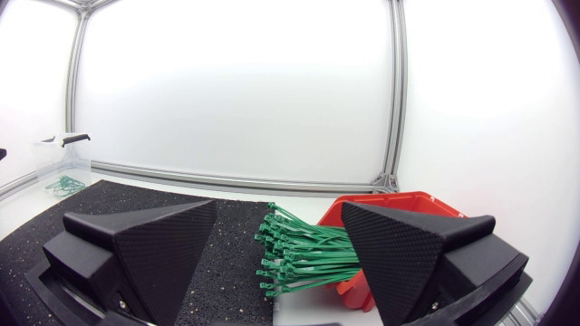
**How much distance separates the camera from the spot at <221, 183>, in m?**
About 0.605 m.

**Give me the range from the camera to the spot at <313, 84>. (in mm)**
About 596 mm from the camera.

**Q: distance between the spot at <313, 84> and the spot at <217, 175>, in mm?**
Straight line: 412 mm.

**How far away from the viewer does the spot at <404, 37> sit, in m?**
It's roughly 0.510 m from the lens.

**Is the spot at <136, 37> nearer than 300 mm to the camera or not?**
No.

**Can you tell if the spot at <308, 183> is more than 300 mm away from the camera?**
Yes.

